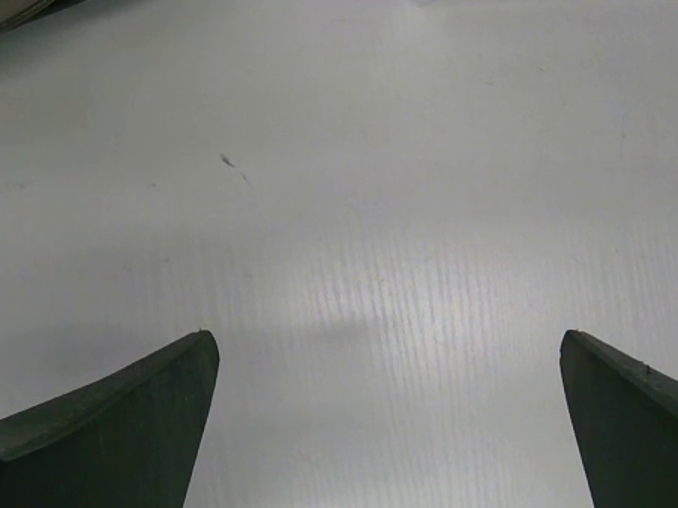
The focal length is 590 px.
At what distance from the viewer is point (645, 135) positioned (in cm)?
30.4

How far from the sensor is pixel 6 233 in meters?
0.257

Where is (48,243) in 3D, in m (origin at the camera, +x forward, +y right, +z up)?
(0.259, -0.121, 0.004)

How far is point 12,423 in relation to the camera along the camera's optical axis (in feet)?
0.302

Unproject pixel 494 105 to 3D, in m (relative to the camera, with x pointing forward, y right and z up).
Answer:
(0.293, 0.078, 0.075)

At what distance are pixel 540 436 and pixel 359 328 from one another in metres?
0.106

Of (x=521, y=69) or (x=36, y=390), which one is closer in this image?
(x=36, y=390)

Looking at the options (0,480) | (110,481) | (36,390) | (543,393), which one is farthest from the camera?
(543,393)

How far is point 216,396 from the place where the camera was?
0.857ft

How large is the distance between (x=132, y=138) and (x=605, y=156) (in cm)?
23.2

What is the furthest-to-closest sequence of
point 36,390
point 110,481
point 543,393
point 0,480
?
point 543,393 > point 36,390 > point 110,481 > point 0,480

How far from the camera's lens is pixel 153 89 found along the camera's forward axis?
272mm

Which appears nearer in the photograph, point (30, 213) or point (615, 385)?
point (615, 385)

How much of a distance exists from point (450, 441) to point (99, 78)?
0.748 ft

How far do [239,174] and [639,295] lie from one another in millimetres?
211

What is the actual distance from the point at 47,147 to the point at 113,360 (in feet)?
0.311

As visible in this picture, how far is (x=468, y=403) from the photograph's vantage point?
276 mm

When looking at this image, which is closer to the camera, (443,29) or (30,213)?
(30,213)

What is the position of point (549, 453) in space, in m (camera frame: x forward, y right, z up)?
(0.279, 0.104, -0.099)

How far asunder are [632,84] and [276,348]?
232 millimetres

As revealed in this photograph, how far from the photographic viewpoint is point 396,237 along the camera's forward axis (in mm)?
280

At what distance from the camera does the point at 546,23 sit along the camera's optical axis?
30.2 cm

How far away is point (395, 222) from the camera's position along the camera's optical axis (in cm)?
28.0
